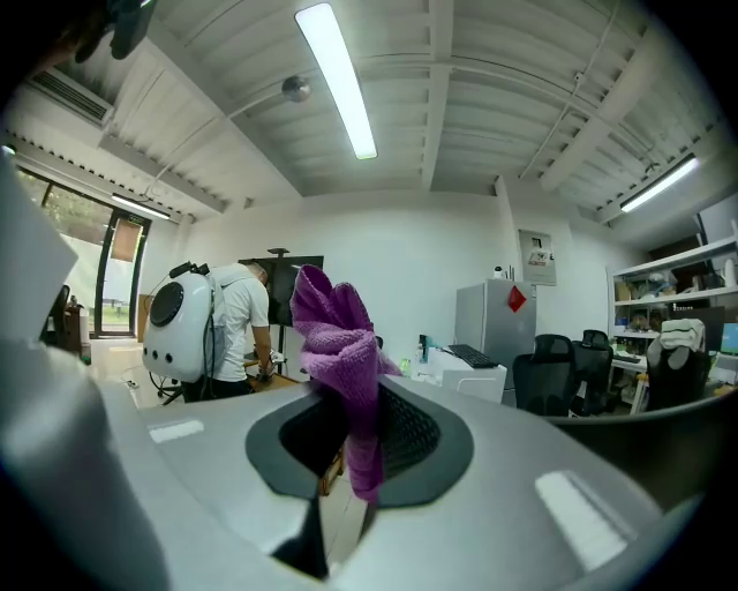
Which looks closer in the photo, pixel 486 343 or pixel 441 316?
pixel 486 343

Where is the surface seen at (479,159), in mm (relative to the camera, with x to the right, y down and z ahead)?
(1154, -1386, 1383)

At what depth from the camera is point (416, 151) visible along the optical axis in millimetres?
1451

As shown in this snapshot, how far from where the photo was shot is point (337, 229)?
6.432 feet

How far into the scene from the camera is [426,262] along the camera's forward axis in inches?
68.09

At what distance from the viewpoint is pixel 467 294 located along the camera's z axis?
136.5 cm

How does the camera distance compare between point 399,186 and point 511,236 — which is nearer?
point 511,236

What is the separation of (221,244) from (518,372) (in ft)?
12.644

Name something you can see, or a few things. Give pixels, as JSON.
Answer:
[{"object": "purple cloth", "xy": [340, 348]}]

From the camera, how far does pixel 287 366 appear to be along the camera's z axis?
71.21 inches

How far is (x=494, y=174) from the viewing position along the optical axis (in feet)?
5.004

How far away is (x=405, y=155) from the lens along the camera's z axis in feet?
4.977

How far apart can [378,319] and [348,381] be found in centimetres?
170.0

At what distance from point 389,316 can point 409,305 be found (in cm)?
23.9

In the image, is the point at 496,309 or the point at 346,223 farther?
the point at 346,223

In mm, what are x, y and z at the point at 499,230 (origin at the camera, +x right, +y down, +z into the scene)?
(1451, -684, 1607)

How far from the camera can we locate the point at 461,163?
4.889ft

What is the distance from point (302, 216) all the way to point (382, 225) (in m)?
1.061
